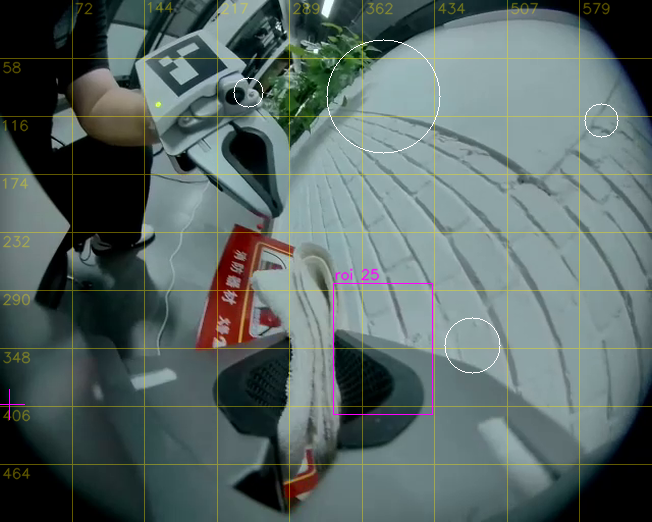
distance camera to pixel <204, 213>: 837 millimeters
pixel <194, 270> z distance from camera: 633 millimeters
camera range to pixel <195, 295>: 580 millimeters
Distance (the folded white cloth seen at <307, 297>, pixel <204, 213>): 1103 millimeters
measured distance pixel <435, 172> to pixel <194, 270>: 997 millimeters
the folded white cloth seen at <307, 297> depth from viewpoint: 108 millimeters
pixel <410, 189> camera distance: 306 millimeters
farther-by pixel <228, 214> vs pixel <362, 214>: 572 millimeters
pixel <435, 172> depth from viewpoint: 265 millimeters
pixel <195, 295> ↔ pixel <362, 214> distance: 785 millimeters
